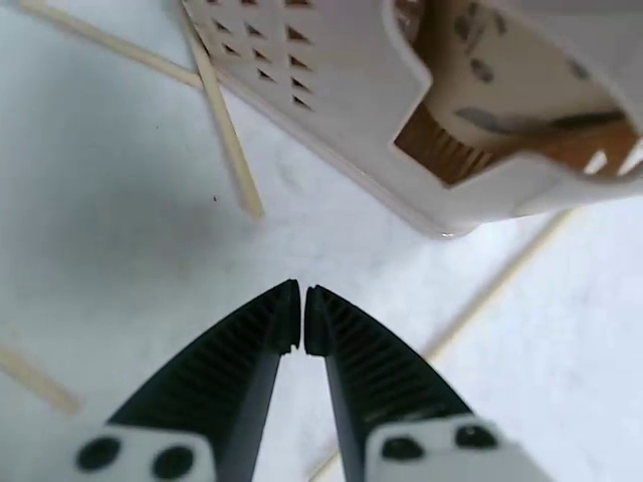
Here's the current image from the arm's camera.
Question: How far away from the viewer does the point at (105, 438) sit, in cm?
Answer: It's roughly 7 cm from the lens.

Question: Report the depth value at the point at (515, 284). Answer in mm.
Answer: About 196 mm from the camera.

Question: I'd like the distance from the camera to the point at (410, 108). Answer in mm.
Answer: About 107 mm from the camera.

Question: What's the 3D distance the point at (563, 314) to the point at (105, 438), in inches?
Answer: About 7 in.

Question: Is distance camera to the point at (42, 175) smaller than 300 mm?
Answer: yes

